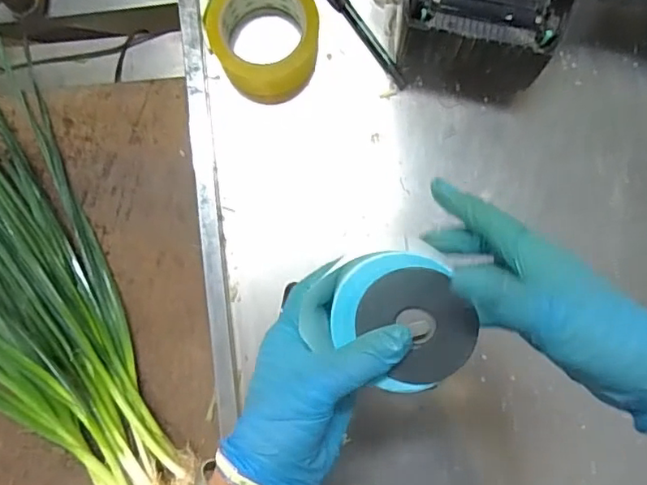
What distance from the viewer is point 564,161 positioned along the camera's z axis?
0.572 metres

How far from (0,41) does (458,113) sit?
2.153 ft

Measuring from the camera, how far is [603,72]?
22.61 inches

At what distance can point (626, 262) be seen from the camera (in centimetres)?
55.9

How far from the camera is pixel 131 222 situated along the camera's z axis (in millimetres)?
769

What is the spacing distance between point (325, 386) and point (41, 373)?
556 millimetres

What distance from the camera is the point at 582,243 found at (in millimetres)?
559

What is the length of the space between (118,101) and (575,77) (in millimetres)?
568

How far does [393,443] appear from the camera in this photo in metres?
0.540

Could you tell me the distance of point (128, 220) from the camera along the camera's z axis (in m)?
0.769

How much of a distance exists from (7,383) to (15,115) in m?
0.359

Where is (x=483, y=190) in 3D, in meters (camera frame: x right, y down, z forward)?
(0.159, -0.052, 0.562)

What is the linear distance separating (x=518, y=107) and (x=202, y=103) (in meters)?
0.316

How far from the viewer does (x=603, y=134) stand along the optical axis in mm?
570

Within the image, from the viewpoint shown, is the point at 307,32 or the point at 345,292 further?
the point at 307,32

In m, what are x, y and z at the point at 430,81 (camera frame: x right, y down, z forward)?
(0.108, -0.162, 0.572)

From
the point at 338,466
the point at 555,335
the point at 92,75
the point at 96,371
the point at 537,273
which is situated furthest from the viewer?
the point at 92,75

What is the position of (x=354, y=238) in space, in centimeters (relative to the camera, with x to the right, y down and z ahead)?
(3.0, -0.3, 55.6)

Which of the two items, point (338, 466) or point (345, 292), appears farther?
point (338, 466)

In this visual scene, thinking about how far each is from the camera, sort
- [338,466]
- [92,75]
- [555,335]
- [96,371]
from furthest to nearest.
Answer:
[92,75] → [96,371] → [338,466] → [555,335]

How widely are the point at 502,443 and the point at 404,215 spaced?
0.242 meters

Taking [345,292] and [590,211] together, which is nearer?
[345,292]

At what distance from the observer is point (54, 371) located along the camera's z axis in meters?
0.723
